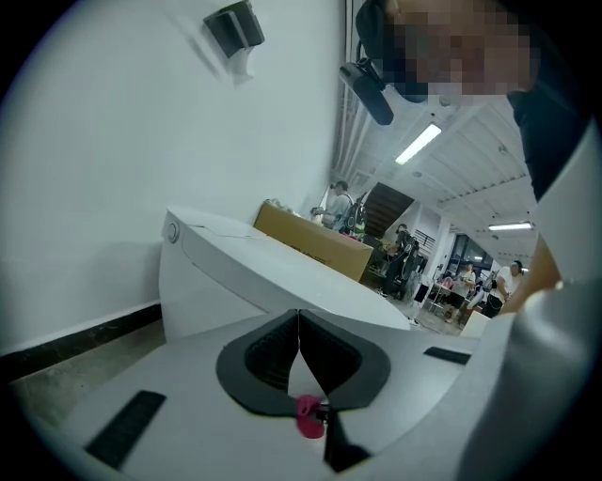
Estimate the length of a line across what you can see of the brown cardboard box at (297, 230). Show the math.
Actual span: about 80.0 cm
Endpoints: (260, 212), (365, 264)
Span in the image = sqrt((365 - 260)^2 + (264 - 212)^2) = 117 px
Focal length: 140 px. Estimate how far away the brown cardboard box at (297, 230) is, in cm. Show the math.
Depth = focal length * actual span / span in the image = 140 * 80.0 / 117 = 95.7 cm
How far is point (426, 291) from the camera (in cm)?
266.9
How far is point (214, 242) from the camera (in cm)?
24.6
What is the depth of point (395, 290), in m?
2.840
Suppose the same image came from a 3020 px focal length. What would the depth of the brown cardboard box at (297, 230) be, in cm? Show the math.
Depth = focal length * actual span / span in the image = 3020 * 80.0 / 117 = 2065.0 cm
